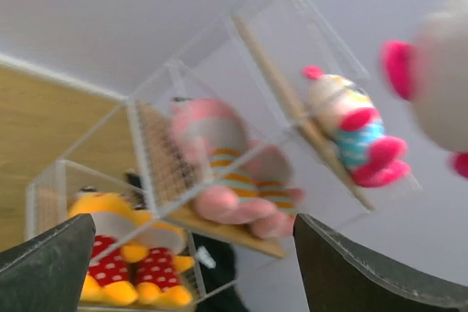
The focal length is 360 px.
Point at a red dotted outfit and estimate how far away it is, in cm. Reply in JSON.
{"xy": [156, 270], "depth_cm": 60.7}
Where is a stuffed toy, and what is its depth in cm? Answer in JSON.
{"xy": [347, 116], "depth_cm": 47.0}
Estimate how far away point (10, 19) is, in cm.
63.4
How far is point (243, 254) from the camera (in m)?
0.983
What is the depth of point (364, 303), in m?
0.080
